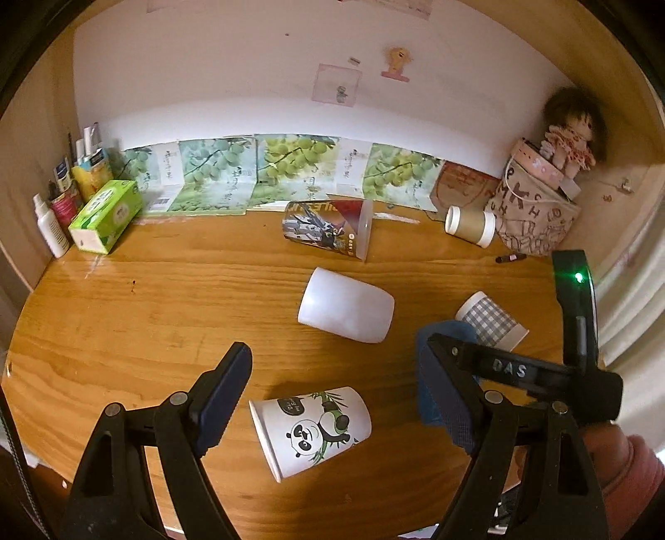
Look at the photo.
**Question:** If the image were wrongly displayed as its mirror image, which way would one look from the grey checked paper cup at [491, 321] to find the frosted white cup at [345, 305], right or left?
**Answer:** Right

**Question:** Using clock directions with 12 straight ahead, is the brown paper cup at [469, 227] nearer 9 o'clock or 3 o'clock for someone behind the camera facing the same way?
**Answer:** 3 o'clock

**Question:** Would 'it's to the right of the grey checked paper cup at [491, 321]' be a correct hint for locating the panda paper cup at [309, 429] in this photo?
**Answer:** No

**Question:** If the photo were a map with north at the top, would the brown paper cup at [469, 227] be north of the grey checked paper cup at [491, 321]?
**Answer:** Yes

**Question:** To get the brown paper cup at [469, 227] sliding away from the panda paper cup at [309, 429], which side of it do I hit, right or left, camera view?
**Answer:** Left

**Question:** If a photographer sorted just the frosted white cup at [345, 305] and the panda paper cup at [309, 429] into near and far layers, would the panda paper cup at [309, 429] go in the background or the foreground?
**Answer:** The foreground

